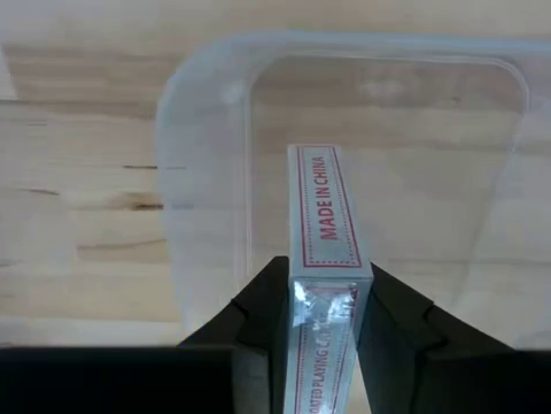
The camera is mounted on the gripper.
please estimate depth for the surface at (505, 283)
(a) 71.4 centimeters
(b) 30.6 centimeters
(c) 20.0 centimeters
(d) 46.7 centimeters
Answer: c
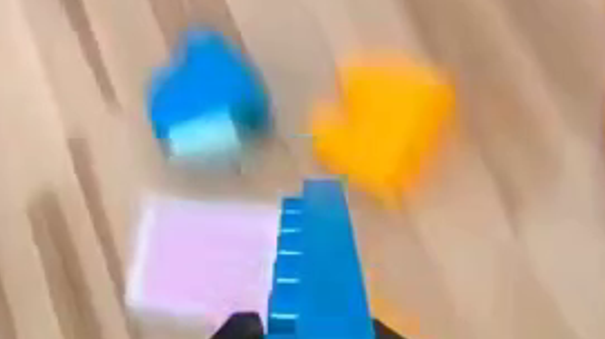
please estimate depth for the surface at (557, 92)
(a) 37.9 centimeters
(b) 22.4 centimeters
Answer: a
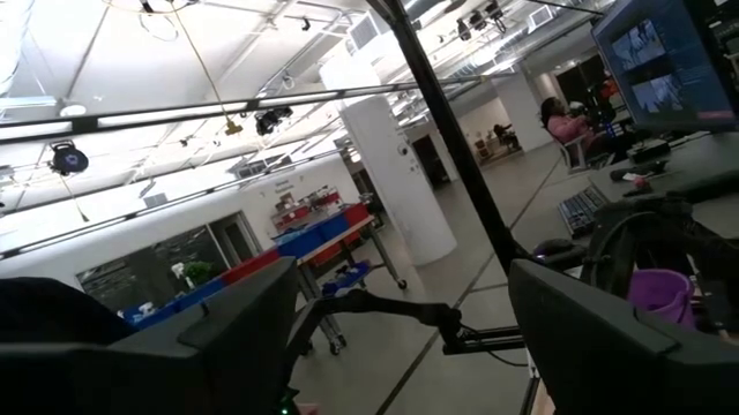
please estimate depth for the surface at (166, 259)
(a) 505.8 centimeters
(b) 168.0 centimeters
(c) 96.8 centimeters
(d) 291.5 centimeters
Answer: a
